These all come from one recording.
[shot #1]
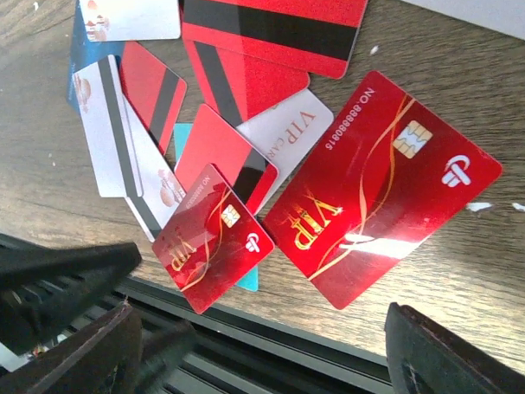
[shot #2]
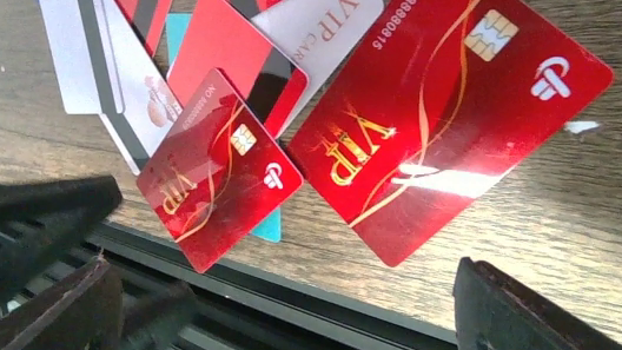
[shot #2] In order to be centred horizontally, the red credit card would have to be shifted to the left.
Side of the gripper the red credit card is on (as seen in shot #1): right
